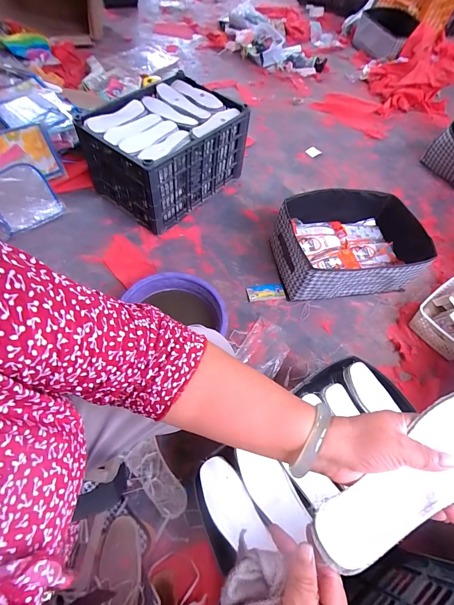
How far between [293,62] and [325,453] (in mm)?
2260

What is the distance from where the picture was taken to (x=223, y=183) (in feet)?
4.21

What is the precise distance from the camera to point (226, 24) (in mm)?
2073

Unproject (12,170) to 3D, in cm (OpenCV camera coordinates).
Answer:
(-83.6, -51.4, 120.2)

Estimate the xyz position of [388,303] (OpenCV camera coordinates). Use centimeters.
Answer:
(54.4, 0.4, 104.2)

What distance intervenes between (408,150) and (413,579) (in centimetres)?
169.3

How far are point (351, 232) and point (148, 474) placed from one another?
99.1 cm

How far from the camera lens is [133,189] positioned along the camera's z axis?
106.4cm

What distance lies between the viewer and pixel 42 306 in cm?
21.4

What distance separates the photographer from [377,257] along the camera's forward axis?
1.08 metres

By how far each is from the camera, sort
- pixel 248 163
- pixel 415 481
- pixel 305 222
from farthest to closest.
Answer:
pixel 248 163
pixel 305 222
pixel 415 481

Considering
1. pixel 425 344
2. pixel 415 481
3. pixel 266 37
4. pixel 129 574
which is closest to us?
pixel 415 481

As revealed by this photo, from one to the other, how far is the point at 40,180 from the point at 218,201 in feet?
2.30

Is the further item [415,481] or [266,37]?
[266,37]

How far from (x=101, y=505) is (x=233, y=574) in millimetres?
153

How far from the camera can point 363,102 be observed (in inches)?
69.24

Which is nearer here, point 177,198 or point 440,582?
point 440,582

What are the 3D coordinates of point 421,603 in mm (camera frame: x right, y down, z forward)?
(279, 432, 442)

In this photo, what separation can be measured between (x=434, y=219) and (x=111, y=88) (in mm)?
1660

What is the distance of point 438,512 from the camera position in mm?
270

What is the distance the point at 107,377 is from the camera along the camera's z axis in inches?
10.92

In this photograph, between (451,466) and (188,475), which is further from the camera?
(188,475)

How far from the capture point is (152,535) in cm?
64.8
